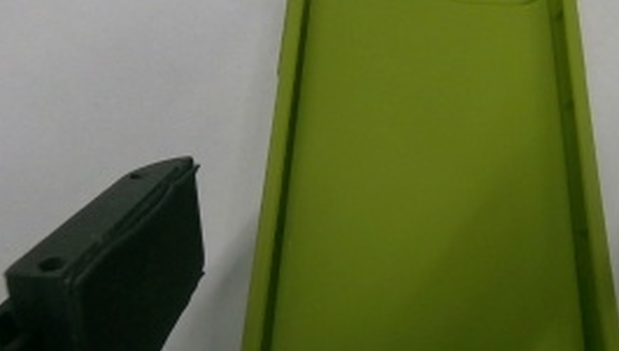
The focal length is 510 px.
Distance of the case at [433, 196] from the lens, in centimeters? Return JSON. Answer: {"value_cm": 12.0}
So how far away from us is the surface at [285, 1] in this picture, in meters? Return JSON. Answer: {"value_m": 0.145}
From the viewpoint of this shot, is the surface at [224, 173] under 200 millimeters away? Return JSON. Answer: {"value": true}
